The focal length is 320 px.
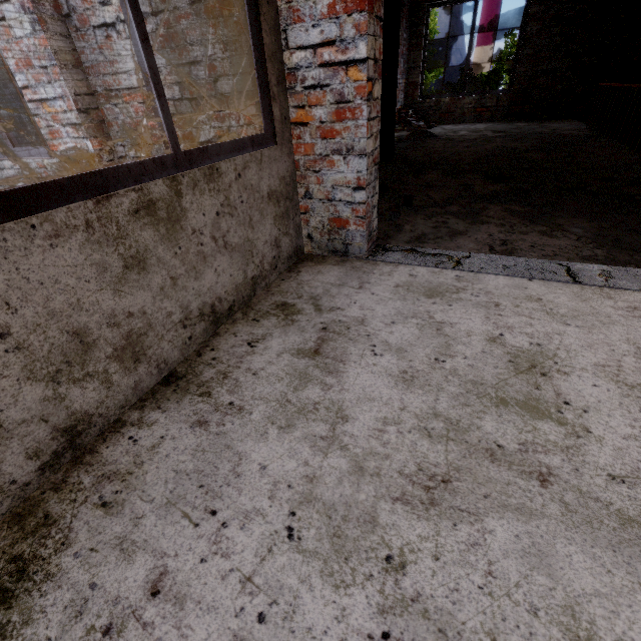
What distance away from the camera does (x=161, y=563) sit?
90 cm

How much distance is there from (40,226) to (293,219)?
5.22ft

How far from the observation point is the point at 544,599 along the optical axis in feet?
2.54

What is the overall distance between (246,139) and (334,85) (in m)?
0.62

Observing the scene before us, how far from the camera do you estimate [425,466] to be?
107 cm

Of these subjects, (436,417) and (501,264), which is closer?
(436,417)

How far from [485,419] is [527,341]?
575mm

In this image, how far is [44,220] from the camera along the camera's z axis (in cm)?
99

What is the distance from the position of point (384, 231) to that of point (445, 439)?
2.08m

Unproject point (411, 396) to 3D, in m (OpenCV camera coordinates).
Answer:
(0.37, 0.31, 1.32)

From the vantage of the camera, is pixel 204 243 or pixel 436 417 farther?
pixel 204 243

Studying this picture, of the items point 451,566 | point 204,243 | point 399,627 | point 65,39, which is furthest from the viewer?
point 65,39

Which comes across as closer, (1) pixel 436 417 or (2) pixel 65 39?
(1) pixel 436 417

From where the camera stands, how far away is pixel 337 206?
2.28 meters

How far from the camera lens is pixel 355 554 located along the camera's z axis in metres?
0.88

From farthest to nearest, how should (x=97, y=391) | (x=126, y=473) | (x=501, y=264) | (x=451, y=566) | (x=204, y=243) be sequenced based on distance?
(x=501, y=264)
(x=204, y=243)
(x=97, y=391)
(x=126, y=473)
(x=451, y=566)

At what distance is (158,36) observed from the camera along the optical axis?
2.14 meters

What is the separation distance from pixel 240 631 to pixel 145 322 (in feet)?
3.64

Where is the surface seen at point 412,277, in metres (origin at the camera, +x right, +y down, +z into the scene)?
(0.61, -0.28, 2.13)

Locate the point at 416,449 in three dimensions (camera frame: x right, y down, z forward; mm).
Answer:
(335, 450, 1121)

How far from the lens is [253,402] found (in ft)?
4.43

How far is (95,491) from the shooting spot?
1081mm

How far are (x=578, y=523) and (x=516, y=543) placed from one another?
0.65ft
